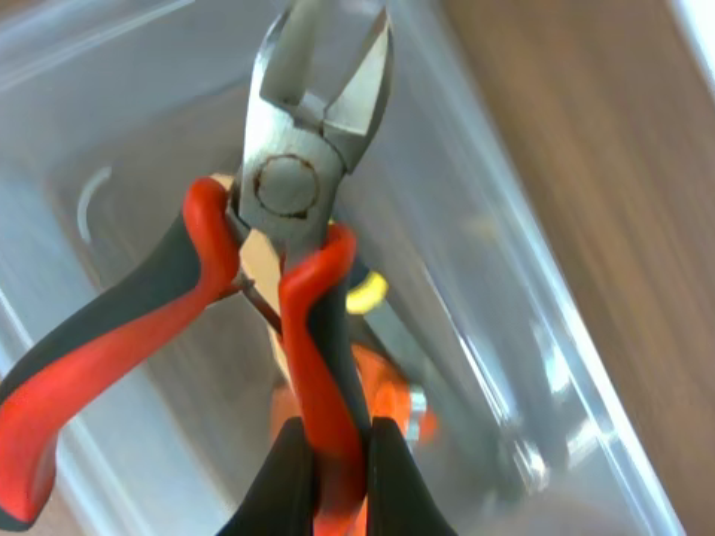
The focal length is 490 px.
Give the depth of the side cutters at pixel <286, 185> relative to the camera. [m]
0.076 meters

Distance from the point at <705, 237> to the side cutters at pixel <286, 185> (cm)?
35.6 centimeters

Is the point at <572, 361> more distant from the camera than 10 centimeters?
yes

